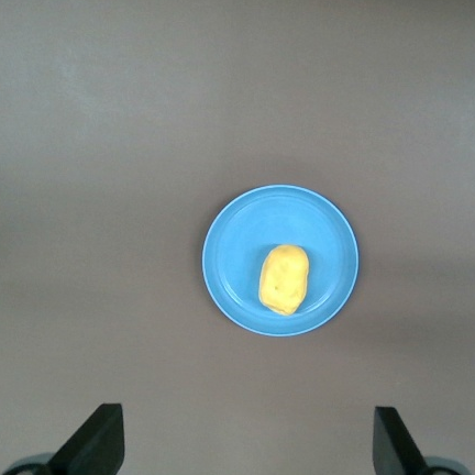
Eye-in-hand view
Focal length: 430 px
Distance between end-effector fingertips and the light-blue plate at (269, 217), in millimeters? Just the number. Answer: 399
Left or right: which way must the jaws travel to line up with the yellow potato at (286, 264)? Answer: right
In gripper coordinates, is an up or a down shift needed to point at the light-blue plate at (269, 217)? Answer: up
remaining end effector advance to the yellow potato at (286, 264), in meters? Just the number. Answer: 0.360
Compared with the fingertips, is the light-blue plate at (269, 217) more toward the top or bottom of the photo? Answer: top
